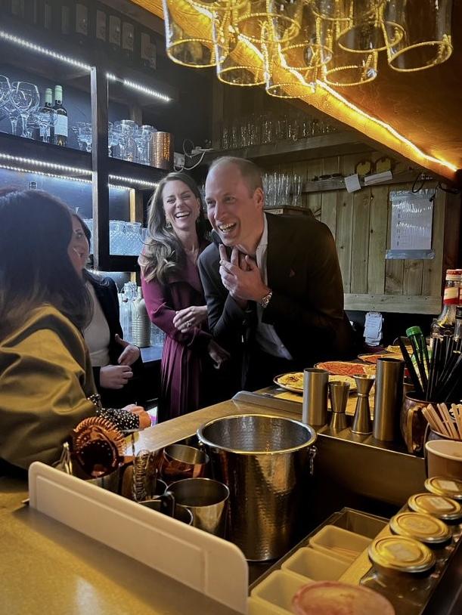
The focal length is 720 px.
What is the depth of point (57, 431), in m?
1.162
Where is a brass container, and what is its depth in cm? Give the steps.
Pixel: (261, 477)
Edges: (252, 414), (273, 557)
Apparent size = √((273 − 252)² + (557 − 414)²) = 145 px
Physical size ≈ 23.4 cm
Depth = focal length × physical size / apparent size = 720 × 23.4 / 145 = 116.2 cm
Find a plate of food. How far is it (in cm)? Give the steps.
Pixel: (298, 381)
Edges: (273, 381), (354, 381)
Apparent size = 354 − 273 = 81 px
Physical size ≈ 19.7 cm
Depth = focal length × physical size / apparent size = 720 × 19.7 / 81 = 175.1 cm
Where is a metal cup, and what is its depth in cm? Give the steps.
Pixel: (388, 398)
Edges: (385, 440), (391, 359)
Apparent size = √((391 − 385)² + (440 − 359)²) = 81 px
Physical size ≈ 15.1 cm
Depth = focal length × physical size / apparent size = 720 × 15.1 / 81 = 134.2 cm
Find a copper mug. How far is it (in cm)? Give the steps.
Pixel: (413, 422)
Edges: (411, 390), (414, 453)
Apparent size = √((414 − 411)² + (453 − 390)²) = 63 px
Physical size ≈ 11.1 cm
Depth = focal length × physical size / apparent size = 720 × 11.1 / 63 = 126.9 cm
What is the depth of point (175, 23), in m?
1.306
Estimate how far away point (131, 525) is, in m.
0.972
